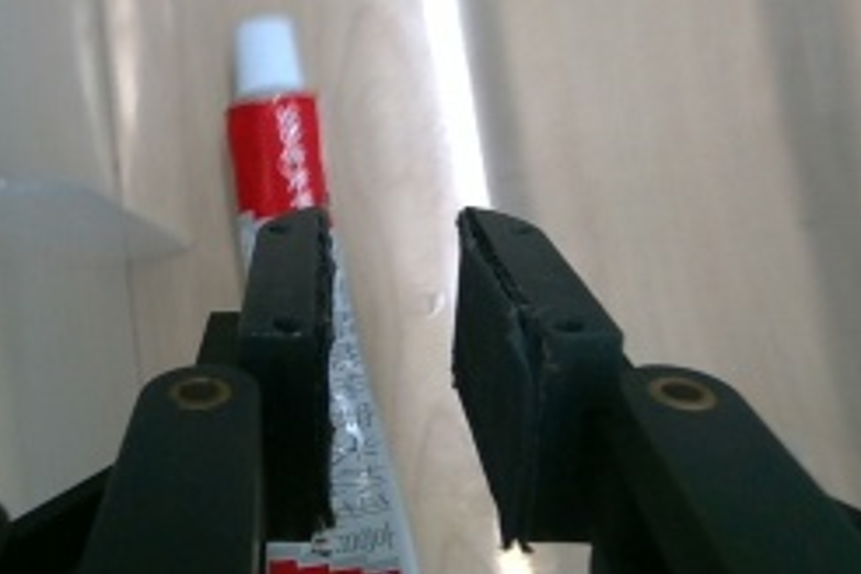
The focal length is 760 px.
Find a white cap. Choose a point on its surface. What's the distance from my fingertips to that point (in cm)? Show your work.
Where the fingertips would meet: pixel (387, 267), depth ≈ 11.2 cm
White cap: pixel (271, 75), depth ≈ 18.3 cm
Forward = object depth - fingertip depth = 18.3 - 11.2 = 7.1 cm
Right of the fingertips ≈ -2.2 cm
Down from the fingertips ≈ -4.2 cm
Total distance = √(forward² + right² + down²) = √(7.1² + (-2.2)² + (-4.2)²) = 8.5 cm
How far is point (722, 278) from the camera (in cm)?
18.2
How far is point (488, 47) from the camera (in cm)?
18.8
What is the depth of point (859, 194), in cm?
18.5
